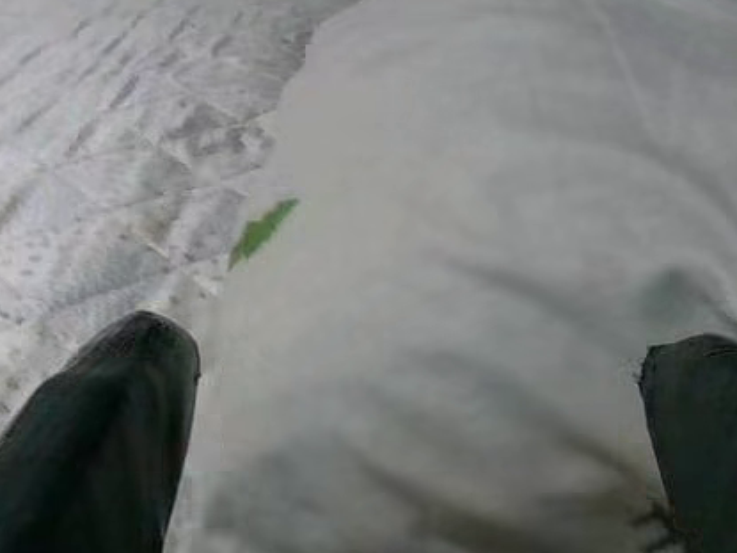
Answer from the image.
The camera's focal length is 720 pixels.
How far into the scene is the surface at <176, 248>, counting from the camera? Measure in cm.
52.0 centimeters
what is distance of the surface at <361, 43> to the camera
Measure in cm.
42.8 centimeters
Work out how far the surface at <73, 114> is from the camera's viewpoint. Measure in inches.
28.7 inches
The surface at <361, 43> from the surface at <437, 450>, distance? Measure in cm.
27.7 centimeters
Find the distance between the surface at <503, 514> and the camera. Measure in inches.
8.8 inches
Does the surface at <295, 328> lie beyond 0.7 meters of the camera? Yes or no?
No
